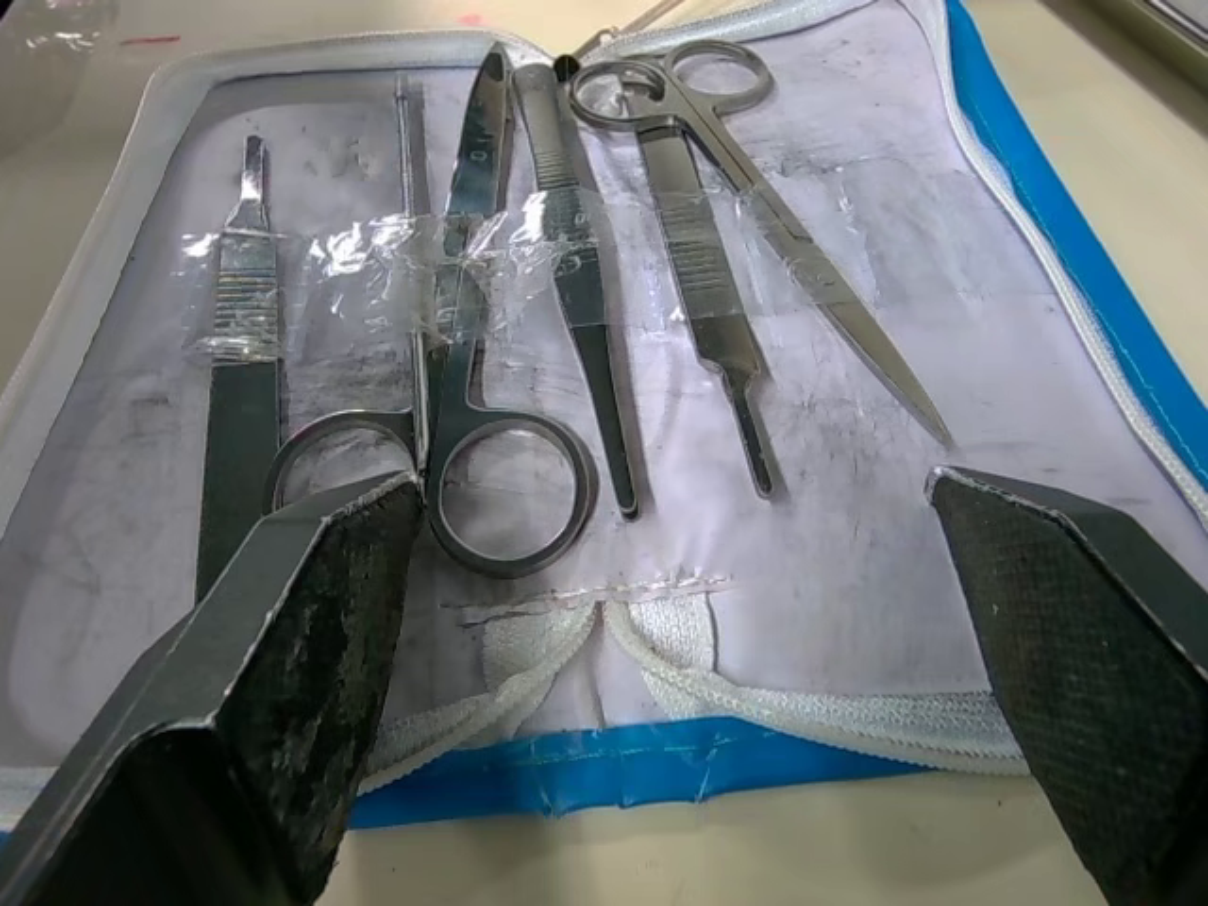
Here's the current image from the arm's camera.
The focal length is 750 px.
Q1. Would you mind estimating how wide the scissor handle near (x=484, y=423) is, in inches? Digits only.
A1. 0.9

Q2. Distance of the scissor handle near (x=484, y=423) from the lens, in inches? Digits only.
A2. 4.2

